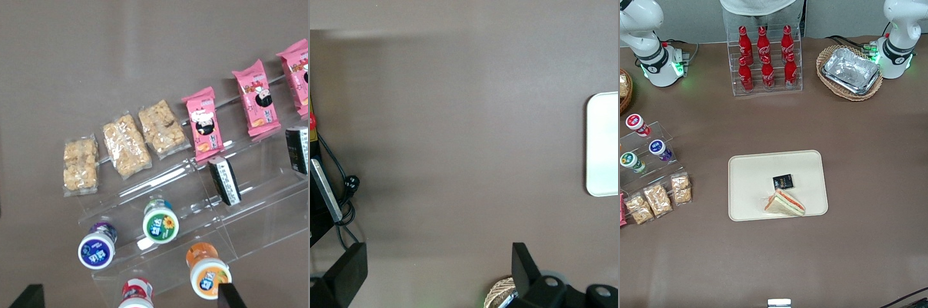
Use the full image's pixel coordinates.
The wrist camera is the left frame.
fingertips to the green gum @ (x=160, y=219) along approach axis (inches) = 11.5
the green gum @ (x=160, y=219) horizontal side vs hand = right
